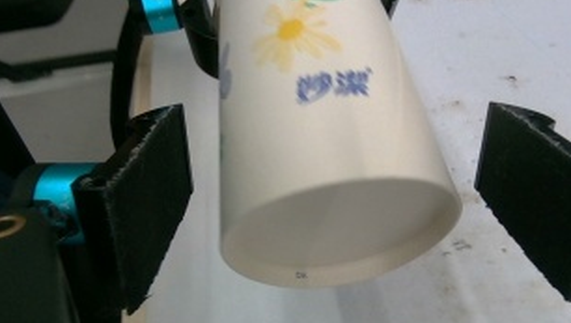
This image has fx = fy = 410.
Is it the surface at 303,66 or the surface at 217,114 that's closer to the camera? Answer: surface at 303,66
The surface at 213,144 further away than the surface at 38,159? Yes or no? Answer: No
How far is the surface at 543,77 from where the picture was taken in centimeters? Leave out the unit. Answer: 28.0
Compute the depth of the surface at 495,36 in camera coordinates. (in centimeters) Leave out the unit. Answer: 31.5
